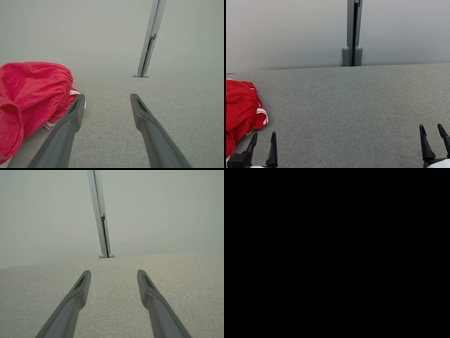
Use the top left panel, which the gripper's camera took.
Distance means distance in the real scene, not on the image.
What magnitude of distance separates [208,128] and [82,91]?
0.32 m

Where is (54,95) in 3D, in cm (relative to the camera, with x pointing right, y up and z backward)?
(-10.0, -1.9, -19.7)

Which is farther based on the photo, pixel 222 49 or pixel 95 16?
pixel 222 49

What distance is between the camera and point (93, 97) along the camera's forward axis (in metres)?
0.31

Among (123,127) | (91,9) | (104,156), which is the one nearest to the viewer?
(104,156)

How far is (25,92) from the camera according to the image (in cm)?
18.6

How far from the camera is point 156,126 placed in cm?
6.9

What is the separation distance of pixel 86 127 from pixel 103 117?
43mm

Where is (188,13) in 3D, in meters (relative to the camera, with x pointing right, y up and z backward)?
(0.425, 0.394, -0.637)

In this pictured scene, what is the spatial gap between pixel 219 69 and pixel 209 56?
16.2 cm

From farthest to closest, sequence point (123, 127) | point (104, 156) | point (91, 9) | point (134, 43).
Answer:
1. point (134, 43)
2. point (91, 9)
3. point (123, 127)
4. point (104, 156)

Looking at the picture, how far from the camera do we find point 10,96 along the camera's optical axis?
0.20 m

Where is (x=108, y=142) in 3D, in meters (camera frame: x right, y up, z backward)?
(-0.006, -0.104, -0.196)

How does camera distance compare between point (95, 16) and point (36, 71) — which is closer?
point (36, 71)

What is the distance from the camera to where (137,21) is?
653 mm

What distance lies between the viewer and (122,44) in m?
0.71

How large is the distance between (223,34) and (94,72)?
85.2cm

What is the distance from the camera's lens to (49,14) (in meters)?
0.61

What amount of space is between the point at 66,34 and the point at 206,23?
81.9cm

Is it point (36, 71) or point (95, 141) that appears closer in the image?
point (95, 141)

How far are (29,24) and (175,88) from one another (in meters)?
0.80

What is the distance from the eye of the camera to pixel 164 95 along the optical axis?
34.3 cm

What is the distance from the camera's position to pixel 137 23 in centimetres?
65.8
